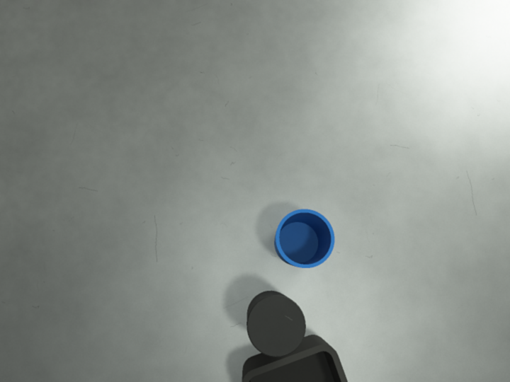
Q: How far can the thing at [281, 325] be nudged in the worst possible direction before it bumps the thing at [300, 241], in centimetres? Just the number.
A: 2.3
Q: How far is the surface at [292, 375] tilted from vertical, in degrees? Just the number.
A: 90
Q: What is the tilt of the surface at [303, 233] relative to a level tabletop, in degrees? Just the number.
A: 0
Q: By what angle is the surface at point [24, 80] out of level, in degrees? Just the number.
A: 0
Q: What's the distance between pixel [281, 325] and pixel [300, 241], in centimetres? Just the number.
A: 9.0
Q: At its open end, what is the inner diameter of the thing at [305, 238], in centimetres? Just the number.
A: 4.0
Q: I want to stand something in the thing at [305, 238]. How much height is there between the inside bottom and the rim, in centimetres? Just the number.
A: 4.5
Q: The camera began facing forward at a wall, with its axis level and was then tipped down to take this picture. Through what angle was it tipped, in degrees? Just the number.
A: 78
